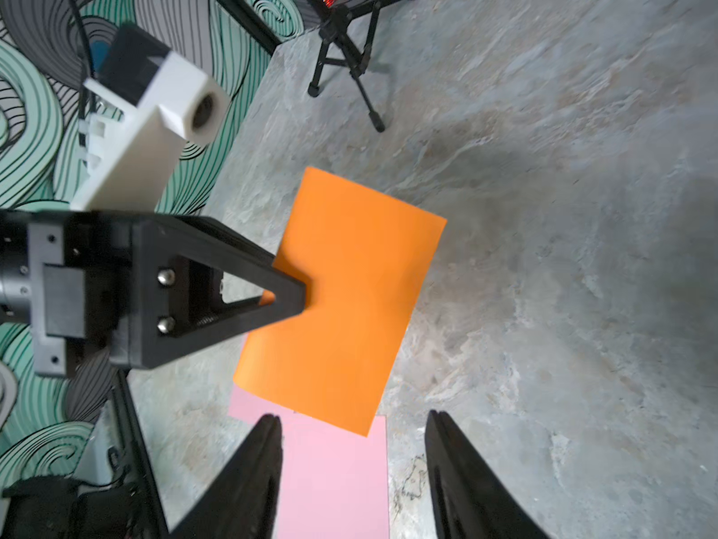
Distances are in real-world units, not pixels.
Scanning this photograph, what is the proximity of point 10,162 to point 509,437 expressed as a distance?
0.75 m

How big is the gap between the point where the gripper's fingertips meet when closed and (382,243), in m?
0.09

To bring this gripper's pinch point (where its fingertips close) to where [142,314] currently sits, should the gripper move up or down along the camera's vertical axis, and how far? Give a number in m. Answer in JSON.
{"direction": "up", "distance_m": 0.030}

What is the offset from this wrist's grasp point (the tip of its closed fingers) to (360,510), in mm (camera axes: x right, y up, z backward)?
(4, -119, -135)

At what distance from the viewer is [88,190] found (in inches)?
5.30

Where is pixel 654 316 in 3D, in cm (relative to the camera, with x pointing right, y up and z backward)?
(15.8, -2.4, -16.8)

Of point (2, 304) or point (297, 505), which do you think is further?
point (297, 505)

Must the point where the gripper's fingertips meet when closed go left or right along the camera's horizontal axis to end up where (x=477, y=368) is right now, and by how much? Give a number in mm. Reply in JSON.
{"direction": "right", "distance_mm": 84}

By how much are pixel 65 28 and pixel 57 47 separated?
0.03m

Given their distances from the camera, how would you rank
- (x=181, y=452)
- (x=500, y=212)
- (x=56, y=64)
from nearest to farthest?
(x=500, y=212)
(x=181, y=452)
(x=56, y=64)

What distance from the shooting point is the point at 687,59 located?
0.19m

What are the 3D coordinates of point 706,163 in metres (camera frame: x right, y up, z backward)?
(0.191, 0.055, -0.173)

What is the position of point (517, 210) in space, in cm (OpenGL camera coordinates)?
(11.6, 4.1, -22.7)

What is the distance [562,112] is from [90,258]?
0.31 m

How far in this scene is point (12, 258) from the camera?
12.7 cm

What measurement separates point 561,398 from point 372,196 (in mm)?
154

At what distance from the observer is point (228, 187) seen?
1.888 feet

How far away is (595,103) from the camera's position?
21.6cm

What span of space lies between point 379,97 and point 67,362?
0.36 metres

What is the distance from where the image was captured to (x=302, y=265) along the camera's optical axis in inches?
6.25

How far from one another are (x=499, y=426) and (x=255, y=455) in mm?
169

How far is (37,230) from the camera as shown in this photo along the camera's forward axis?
0.12 meters

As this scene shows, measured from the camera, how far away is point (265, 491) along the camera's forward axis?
8.2 centimetres

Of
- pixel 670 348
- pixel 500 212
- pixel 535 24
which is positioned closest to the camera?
pixel 670 348

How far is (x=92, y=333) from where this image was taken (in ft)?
0.42

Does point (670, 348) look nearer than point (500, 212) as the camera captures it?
Yes
